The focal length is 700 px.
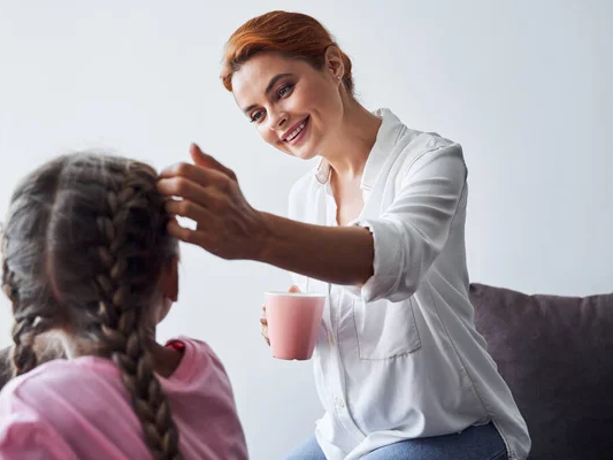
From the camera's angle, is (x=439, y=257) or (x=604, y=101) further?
(x=604, y=101)

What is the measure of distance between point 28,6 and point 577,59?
187 cm

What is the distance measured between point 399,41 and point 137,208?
1.44 metres

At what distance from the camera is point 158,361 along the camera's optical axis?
2.69 feet

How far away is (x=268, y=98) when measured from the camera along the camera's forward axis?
4.35 feet

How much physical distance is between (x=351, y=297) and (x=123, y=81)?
1466 mm

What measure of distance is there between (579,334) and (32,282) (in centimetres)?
132

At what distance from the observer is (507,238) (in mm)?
1925

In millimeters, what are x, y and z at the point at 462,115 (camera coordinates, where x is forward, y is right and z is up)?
(1953, 436, 319)

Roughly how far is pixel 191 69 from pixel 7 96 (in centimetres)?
76

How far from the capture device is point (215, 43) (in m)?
2.27

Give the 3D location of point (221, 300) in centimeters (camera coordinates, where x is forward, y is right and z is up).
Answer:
(226, -28, -23)

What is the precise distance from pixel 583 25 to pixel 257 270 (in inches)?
45.7

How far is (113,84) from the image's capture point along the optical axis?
94.6 inches

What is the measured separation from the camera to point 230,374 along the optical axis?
88.6 inches

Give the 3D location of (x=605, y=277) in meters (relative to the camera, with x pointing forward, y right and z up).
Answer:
(1.84, 0.78, -0.13)

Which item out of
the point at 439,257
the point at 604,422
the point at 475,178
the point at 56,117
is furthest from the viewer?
the point at 56,117

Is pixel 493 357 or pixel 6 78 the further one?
pixel 6 78

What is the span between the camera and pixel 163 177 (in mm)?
759

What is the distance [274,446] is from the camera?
221 centimetres

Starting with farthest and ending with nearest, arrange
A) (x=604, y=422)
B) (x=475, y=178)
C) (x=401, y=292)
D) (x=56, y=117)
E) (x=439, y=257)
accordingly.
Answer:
(x=56, y=117) → (x=475, y=178) → (x=604, y=422) → (x=439, y=257) → (x=401, y=292)

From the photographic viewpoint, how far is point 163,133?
233 centimetres
